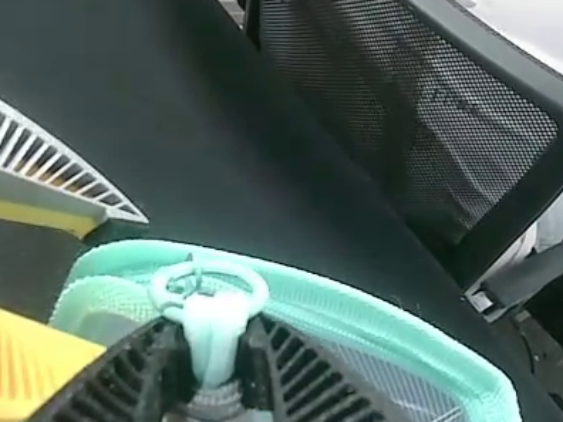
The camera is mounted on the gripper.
Input: Compute the norm of the vector from the point at (285, 370) to the point at (202, 168).
Options: 15.9 in | 26.7 in | 9.4 in | 5.6 in
Output: 15.9 in
Input: Estimate the distance between the camera and the point at (285, 370).
Options: 4.3 in | 19.0 in | 9.0 in
Output: 4.3 in
Input: How far is the point at (202, 168) from where the picture was taken?
Options: 19.8 in | 12.0 in
Output: 19.8 in
Input: What's the z-distance of the point at (448, 290) from the camera?
Options: 12.3 in | 21.0 in | 7.2 in | 4.2 in
Output: 21.0 in
Input: What distance separates the point at (232, 350) from the camera?
Options: 3.1 in | 4.9 in | 7.6 in | 11.9 in
Output: 4.9 in
